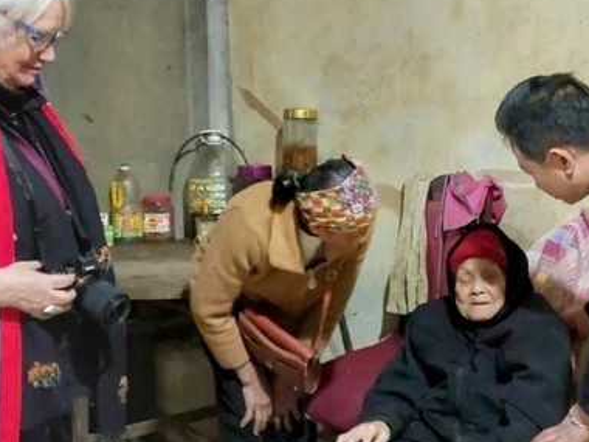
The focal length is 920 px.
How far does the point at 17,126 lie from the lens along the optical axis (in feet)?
4.78

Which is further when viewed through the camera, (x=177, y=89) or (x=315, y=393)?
(x=177, y=89)

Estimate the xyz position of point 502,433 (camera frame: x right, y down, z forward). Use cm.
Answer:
(39, 40, 171)

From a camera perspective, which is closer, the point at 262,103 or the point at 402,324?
the point at 402,324

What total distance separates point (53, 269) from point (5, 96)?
0.27 meters

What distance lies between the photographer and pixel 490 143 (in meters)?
2.31

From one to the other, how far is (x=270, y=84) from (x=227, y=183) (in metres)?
0.34

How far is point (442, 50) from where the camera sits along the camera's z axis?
7.85ft

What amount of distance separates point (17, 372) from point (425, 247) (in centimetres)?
120

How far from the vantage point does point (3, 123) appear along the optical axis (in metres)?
1.43

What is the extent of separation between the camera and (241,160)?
304cm

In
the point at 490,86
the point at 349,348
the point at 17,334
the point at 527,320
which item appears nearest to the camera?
the point at 17,334

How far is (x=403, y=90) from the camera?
251 centimetres

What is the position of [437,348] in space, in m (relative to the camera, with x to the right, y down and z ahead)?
(0.30, 0.26, 1.89)

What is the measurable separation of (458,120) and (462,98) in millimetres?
57

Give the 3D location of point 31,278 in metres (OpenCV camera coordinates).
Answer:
(-0.38, 0.08, 1.37)

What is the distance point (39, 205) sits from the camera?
1.43 metres

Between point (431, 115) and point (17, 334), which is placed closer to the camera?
point (17, 334)

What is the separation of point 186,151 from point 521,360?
5.19ft

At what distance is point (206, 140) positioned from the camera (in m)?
3.03

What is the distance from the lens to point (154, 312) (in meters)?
2.82

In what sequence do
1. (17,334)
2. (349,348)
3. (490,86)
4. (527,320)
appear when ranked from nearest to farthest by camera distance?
(17,334), (527,320), (490,86), (349,348)

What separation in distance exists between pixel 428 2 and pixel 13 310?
1455 millimetres
